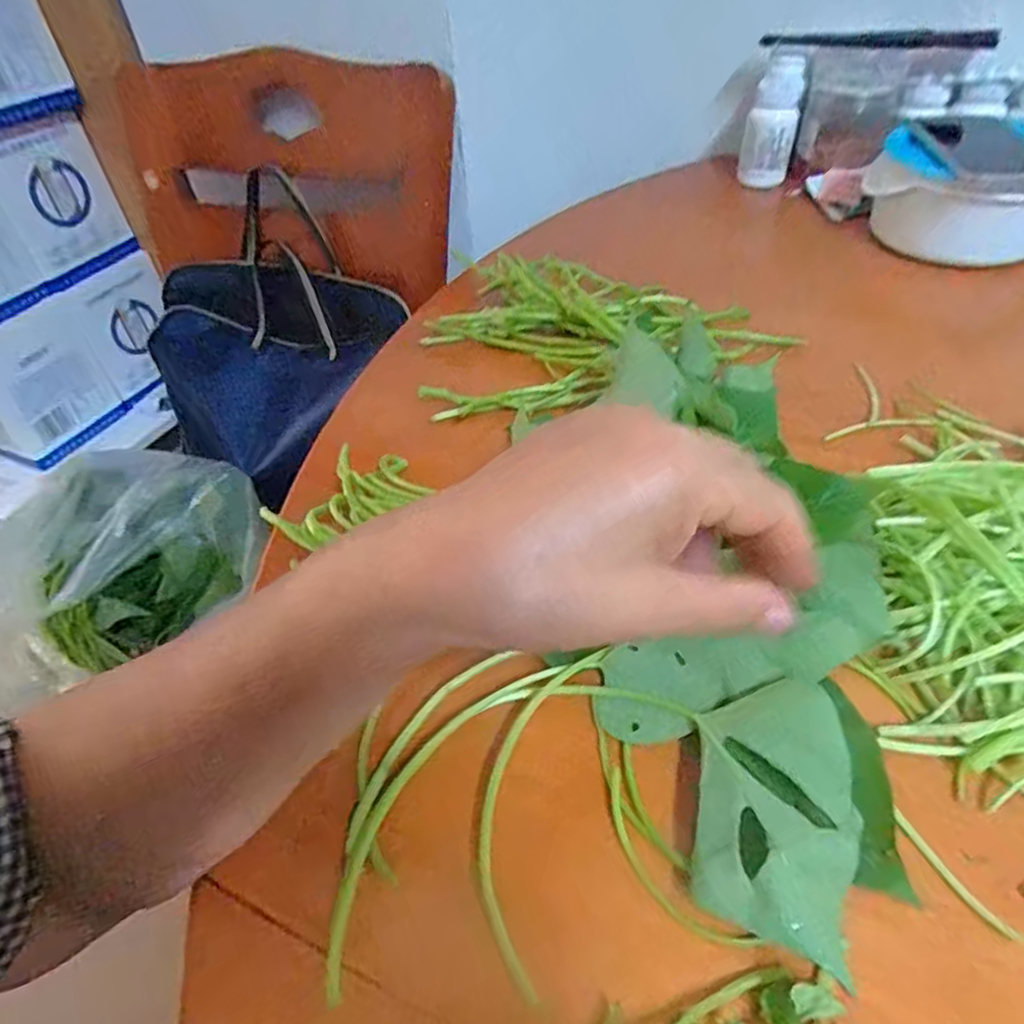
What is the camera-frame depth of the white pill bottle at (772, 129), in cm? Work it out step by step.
Opposite edges: (786, 53), (758, 189)
Real size across the line of sight ≈ 14.6 cm
Apparent size = √((786 - 758)² + (189 - 53)²) = 139 px
Focal length ≈ 640 px
Distance from the camera = focal length × real size / apparent size = 640 × 14.6 / 139 = 67.2 cm
